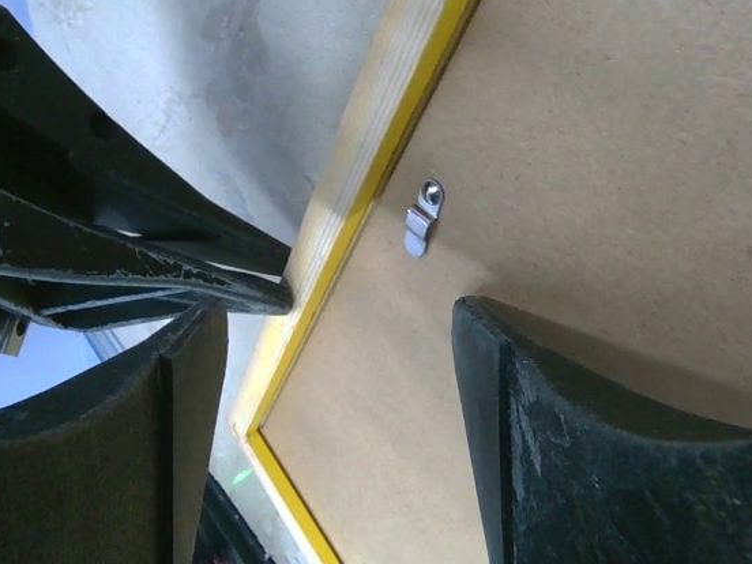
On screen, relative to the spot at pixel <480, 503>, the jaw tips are higher.
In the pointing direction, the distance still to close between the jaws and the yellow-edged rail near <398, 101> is 3.4 centimeters.
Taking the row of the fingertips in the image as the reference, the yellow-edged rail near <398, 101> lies above it.
